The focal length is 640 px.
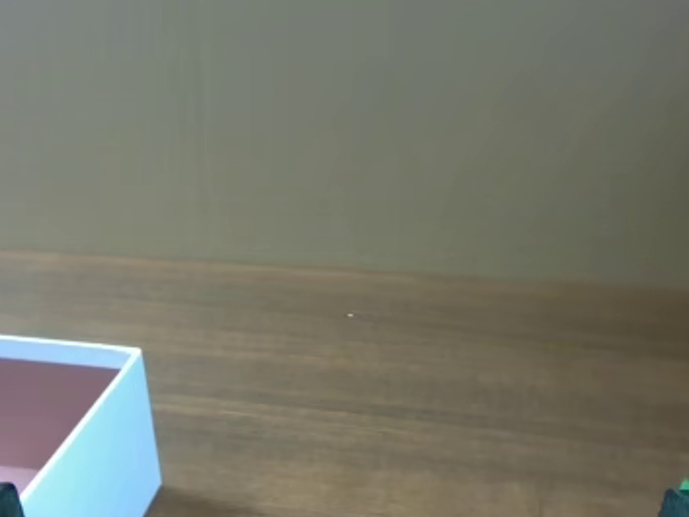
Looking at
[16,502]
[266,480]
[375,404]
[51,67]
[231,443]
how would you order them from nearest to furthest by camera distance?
[16,502]
[266,480]
[231,443]
[375,404]
[51,67]

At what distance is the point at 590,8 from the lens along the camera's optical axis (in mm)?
530

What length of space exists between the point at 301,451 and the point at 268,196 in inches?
11.91

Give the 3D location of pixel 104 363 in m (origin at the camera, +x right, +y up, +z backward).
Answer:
(-0.126, -0.055, -0.330)

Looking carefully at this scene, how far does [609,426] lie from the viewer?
421 millimetres

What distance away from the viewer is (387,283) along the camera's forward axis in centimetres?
61.9

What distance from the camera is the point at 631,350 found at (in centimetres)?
51.1

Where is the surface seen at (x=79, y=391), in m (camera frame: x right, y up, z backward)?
(-0.143, -0.072, -0.338)

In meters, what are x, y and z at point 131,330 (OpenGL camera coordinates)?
(-0.177, -0.060, -0.524)

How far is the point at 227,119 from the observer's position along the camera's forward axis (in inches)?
23.79

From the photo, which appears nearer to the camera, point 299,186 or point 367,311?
point 367,311

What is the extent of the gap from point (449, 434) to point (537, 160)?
0.946 feet

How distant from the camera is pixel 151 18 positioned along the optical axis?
22.70 inches

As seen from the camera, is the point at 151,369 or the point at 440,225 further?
the point at 440,225

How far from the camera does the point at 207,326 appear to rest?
53.4 centimetres

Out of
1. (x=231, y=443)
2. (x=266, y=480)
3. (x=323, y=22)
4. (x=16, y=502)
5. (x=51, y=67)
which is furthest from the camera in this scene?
(x=51, y=67)

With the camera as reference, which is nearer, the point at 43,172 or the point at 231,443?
the point at 231,443

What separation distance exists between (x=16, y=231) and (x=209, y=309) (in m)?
0.27

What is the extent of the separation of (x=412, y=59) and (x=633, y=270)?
29.2cm

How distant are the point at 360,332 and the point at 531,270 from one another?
20.3cm

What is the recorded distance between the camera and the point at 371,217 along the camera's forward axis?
0.62 meters

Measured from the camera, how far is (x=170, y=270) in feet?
2.10

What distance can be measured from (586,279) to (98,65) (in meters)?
0.51
